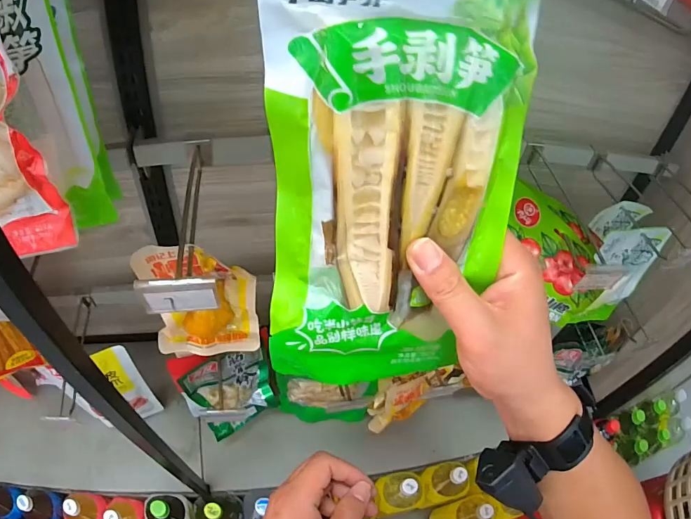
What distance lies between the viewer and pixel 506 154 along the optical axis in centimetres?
22.4

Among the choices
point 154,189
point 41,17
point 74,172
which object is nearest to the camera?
point 41,17

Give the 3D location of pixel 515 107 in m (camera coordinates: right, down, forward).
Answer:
(0.091, -0.081, 0.208)

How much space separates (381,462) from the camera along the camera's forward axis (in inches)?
31.89

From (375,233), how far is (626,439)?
1072 millimetres

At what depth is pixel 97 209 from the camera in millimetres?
301

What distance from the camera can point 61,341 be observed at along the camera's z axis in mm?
228

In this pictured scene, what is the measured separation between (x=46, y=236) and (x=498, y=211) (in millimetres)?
313

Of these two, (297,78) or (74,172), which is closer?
(297,78)

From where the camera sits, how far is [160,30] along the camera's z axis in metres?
0.395

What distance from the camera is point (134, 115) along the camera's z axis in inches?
17.98

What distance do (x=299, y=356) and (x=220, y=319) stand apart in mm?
208

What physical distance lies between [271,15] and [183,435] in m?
0.778

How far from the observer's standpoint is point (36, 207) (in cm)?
25.1

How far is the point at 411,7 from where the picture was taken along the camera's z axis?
0.170 meters

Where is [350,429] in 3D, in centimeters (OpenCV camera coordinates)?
(1.1, 33.3, 80.1)

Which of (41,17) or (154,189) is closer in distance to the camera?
(41,17)

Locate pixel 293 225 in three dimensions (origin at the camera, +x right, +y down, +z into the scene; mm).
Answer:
(-29, -19, 245)

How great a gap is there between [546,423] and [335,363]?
0.511ft

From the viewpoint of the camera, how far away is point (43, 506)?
1.796 ft

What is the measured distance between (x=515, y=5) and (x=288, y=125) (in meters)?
0.132

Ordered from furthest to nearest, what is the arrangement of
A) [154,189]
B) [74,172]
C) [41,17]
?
[154,189], [74,172], [41,17]

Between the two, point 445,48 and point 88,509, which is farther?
point 88,509
